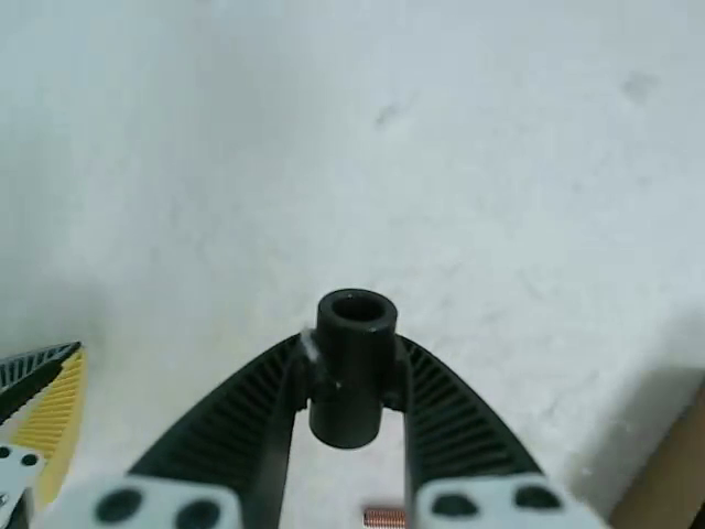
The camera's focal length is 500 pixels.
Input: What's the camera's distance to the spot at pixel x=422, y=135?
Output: 0.26 m.
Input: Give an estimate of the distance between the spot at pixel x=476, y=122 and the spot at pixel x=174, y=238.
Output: 0.17 m.
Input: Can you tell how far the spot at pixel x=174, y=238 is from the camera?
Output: 0.25 m.
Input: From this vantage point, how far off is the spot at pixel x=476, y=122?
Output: 0.26 m.
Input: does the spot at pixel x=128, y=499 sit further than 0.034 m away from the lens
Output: Yes.
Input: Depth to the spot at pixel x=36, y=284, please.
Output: 0.25 m.
